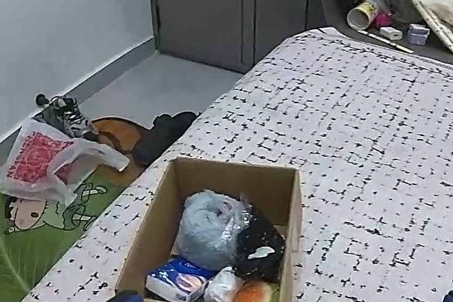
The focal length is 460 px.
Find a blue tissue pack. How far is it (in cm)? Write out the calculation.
Pixel: (178, 280)
Opposite edges: (152, 270), (203, 293)
Apparent size = √((203 - 152)² + (293 - 270)²) = 56 px
True size ≈ 5.9 cm
Distance from the camera = focal length · true size / apparent size = 460 · 5.9 / 56 = 48.5 cm
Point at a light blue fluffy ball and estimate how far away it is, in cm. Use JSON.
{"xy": [205, 228], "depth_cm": 47.5}
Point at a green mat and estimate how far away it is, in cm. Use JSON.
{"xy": [25, 225], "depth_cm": 111.9}
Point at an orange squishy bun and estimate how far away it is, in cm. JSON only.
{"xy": [255, 298], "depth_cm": 43.7}
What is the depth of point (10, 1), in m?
1.134
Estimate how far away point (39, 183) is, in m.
1.149
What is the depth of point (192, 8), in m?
1.722
